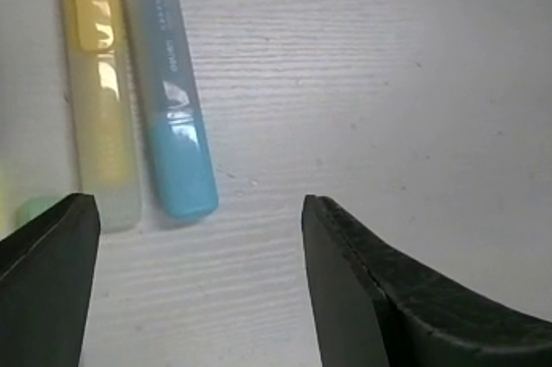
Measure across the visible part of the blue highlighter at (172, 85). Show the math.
Physical size ≈ 2.5 cm
Endpoints: (138, 92), (194, 81)
Size in pixels = sqrt((194 - 138)^2 + (92 - 81)^2) = 57 px
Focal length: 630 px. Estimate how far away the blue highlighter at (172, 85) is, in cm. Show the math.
Depth = focal length * physical size / size in pixels = 630 * 2.5 / 57 = 27.6 cm
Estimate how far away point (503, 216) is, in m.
0.32
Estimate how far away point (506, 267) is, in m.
0.31
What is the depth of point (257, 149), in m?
0.29
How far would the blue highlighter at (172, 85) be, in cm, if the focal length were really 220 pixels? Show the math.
Depth = focal length * physical size / size in pixels = 220 * 2.5 / 57 = 9.6 cm
